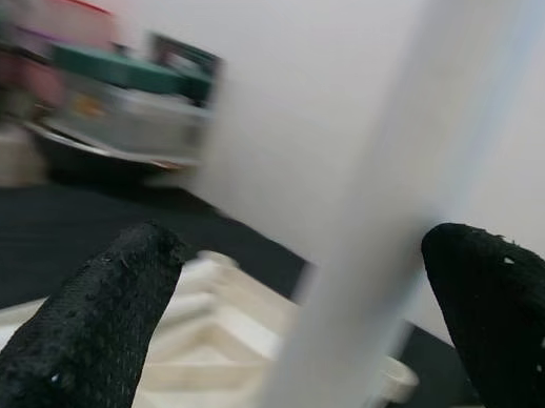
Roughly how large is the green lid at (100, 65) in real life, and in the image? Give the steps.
Physical span ~ 24.9 cm
Opposite edges: (53, 53), (179, 85)
Span in the image = sqrt((179 - 53)**2 + (85 - 53)**2) = 130 px
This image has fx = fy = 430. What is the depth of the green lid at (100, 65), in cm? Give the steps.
Distance = focal length * physical span / span in the image = 430 * 24.9 / 130 = 82.4 cm
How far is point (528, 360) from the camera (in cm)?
6.5
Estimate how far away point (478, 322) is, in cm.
7.8
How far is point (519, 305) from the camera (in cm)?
6.7
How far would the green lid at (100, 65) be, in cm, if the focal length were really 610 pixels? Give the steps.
Distance = focal length * physical span / span in the image = 610 * 24.9 / 130 = 116.8 cm
